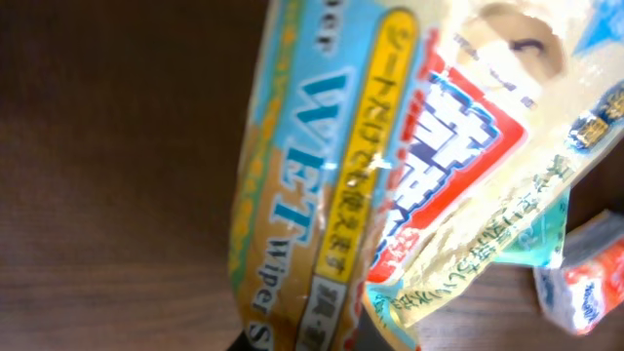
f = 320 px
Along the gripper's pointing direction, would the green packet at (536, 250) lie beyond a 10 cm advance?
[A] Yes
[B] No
[B]
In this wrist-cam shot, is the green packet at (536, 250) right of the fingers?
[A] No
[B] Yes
[B]
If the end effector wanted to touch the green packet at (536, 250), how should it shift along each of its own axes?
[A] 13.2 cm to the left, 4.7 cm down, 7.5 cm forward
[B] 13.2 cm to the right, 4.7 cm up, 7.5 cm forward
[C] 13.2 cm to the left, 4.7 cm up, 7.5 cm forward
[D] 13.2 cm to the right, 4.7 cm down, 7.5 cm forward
[D]
